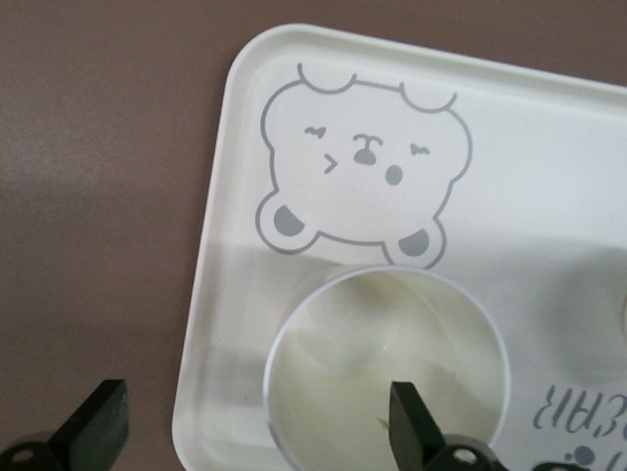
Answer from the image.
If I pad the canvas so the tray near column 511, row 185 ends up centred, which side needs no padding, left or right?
left

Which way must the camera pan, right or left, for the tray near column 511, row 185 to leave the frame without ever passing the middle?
left

